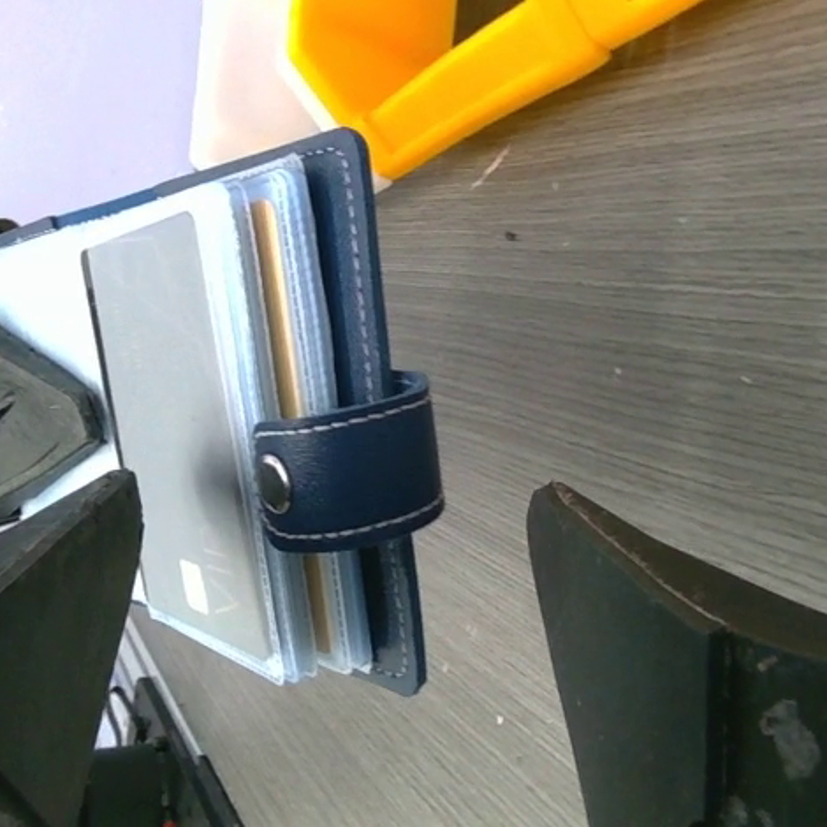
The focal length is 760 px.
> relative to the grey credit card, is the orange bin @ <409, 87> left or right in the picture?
right
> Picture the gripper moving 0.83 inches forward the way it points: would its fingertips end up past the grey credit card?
no
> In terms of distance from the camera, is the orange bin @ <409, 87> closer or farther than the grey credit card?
farther
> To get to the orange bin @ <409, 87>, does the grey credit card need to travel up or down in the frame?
up
